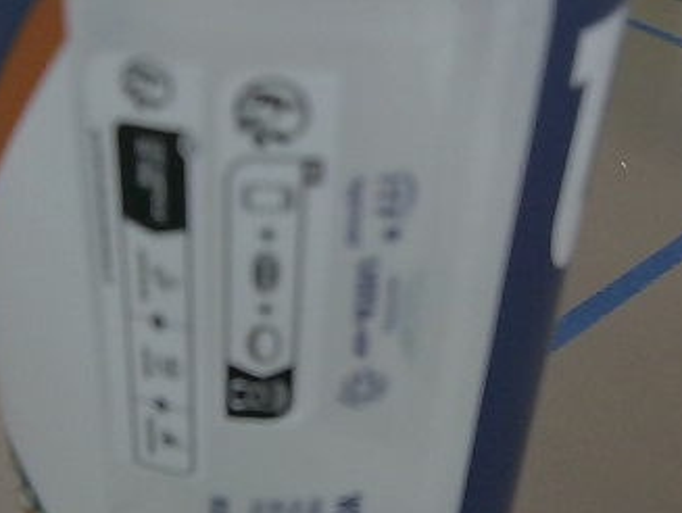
- Okay, the surface at column 495, row 384 versus the surface at column 582, row 493: which one's closer to the camera?
- the surface at column 495, row 384
- If I'm looking through this camera, how far away is the surface at column 401, row 455? Round it.
- about 10 cm
- Let me know the depth of the surface at column 257, row 132. Round it.
- about 8 cm
- Let me know the depth of the surface at column 334, row 411. Round it.
- about 9 cm
- Less than 20 cm from the camera: is that where the surface at column 459, row 457 is?
- yes
